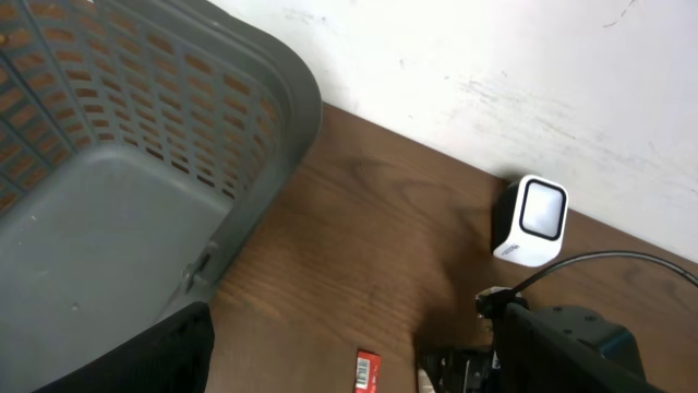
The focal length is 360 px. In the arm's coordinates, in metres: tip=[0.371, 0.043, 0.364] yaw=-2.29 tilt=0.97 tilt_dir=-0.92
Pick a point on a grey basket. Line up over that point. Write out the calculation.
Grey basket: pixel (160, 104)
Where the gripper would land: (258, 367)
Gap right in the image ≈ -0.142 m
Gap up in the image ≈ 0.245 m
Image right, in the arm's axes = (cos(yaw), sin(yaw)) = (cos(-2.29), sin(-2.29)) = (-0.659, -0.752)
Image up, in the arm's axes = (-sin(yaw), cos(yaw)) = (0.752, -0.659)
Move = gap right · image right + gap up · image up = -0.142 · (-0.659, -0.752) + 0.245 · (0.752, -0.659) = (0.278, -0.055) m
Target = tip + move = (0.371, 0.043) + (0.278, -0.055) = (0.649, -0.012) m
Length of the move = √(0.278² + (-0.055)²) = 0.283 m
Lined up before moving (within 0.02 m)? 0.283 ≥ 0.02, so no
